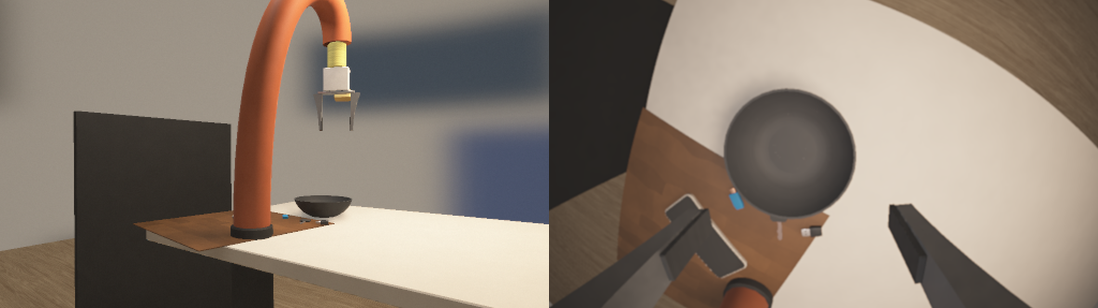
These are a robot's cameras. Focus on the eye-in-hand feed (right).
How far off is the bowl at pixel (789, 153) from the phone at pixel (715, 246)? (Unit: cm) It's about 20.1 cm.
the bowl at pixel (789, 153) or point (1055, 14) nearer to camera The bowl at pixel (789, 153) is nearer.
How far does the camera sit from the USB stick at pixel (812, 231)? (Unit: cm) That's 34.8 cm.
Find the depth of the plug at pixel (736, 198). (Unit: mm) Around 339 mm.
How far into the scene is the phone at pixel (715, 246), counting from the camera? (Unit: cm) Looks like 36.0 cm.
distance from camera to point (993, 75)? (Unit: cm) The camera is 30.1 cm from point (993, 75).
